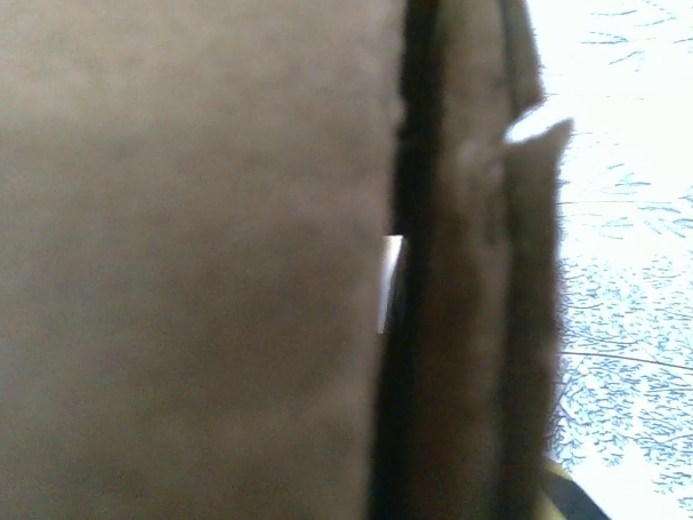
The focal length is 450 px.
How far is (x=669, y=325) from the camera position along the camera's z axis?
0.557 feet

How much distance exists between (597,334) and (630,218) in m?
0.053

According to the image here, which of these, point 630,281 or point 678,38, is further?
point 678,38

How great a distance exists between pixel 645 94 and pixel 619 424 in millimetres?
148

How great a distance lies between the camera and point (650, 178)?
0.618 ft

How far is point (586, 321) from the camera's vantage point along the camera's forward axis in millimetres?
172

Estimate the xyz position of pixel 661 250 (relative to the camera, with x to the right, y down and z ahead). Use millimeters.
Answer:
(129, -4, 178)

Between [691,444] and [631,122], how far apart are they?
0.134 metres

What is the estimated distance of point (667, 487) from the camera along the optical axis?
6.03 inches

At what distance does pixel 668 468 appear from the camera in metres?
0.155

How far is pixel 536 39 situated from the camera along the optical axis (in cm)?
21.3

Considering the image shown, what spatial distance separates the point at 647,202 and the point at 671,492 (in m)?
0.111

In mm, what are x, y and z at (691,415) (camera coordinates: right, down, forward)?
(126, 57, 160)

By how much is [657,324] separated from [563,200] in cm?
6.0

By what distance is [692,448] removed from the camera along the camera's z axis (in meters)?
0.156

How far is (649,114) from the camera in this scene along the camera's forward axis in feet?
0.648

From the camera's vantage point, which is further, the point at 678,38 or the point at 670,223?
the point at 678,38

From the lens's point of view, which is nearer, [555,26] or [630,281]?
[630,281]

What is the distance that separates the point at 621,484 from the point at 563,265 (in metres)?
0.081

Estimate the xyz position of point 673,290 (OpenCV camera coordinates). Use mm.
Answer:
(130, 12, 173)

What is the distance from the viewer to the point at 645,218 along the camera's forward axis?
183mm
